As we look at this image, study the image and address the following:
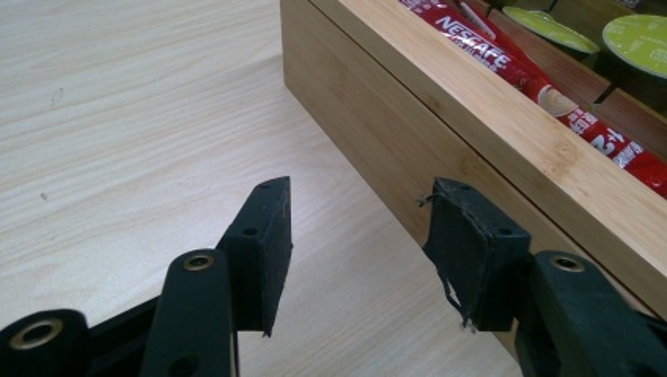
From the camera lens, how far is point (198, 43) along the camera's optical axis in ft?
0.865

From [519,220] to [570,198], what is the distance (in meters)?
0.021

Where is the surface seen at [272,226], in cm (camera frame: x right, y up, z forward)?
(-1.4, -0.9, 8.1)

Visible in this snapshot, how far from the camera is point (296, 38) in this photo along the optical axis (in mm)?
199

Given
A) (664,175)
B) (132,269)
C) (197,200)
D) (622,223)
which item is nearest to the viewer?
(622,223)

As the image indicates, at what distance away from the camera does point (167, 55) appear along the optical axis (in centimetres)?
25.3

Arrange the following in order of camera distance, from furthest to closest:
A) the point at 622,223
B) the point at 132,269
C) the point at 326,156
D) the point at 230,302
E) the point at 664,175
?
the point at 326,156, the point at 132,269, the point at 664,175, the point at 622,223, the point at 230,302

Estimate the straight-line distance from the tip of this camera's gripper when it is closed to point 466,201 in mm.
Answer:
37

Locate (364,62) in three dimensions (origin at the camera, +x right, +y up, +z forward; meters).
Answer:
(0.014, 0.057, 0.152)

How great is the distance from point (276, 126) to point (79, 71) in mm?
148

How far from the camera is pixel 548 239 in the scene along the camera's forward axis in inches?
4.28

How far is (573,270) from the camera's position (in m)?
0.065

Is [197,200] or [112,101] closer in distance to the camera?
[197,200]

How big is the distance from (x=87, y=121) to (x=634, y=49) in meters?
0.298

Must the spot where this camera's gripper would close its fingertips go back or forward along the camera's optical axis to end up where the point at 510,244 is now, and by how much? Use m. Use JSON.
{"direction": "back", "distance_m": 0.042}

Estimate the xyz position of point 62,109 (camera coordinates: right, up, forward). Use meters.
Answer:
(-0.174, 0.051, 0.217)

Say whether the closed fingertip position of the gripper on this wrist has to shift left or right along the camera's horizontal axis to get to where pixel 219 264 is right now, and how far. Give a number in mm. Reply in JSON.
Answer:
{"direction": "left", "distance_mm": 33}

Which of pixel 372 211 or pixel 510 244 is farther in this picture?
pixel 372 211

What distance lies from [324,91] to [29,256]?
6.70 inches

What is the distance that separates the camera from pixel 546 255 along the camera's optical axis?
2.73 inches

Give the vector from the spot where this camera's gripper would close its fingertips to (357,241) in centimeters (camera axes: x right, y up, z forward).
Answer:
(0.3, -2.0, 6.6)

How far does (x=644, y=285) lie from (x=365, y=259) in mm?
108

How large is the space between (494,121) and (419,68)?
3.4 cm

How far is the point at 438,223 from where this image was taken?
9.4 centimetres

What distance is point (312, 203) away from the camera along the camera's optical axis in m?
0.190

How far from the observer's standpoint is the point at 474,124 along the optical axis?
0.377 ft
